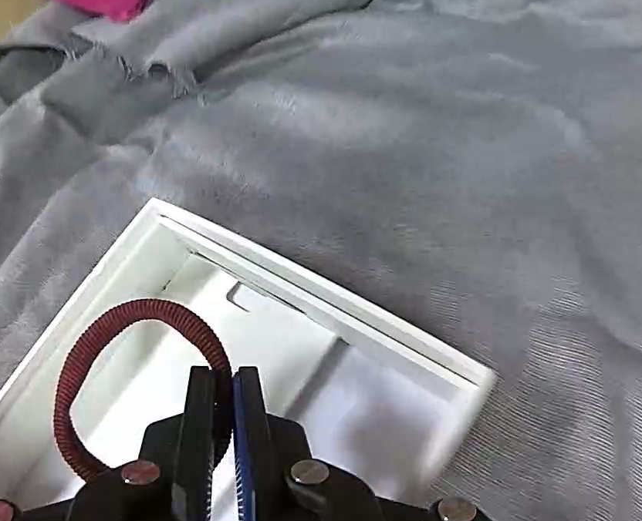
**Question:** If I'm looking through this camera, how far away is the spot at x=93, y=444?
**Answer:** 15.3 centimeters

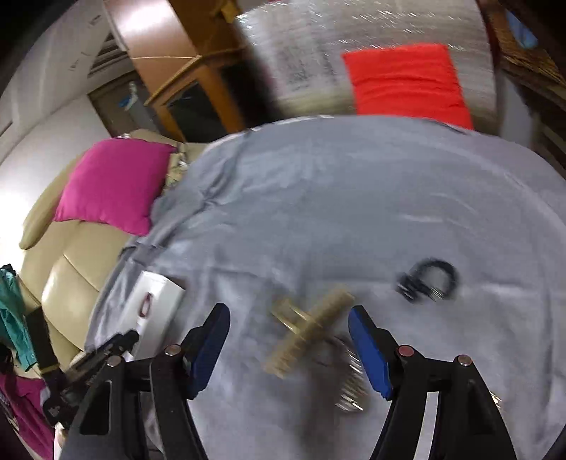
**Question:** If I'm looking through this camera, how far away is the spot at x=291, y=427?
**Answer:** 16.8 centimeters

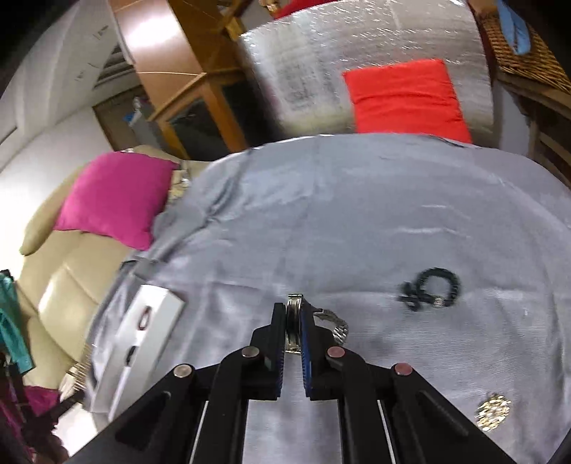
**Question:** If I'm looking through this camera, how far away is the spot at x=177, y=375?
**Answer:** 6.0 centimeters

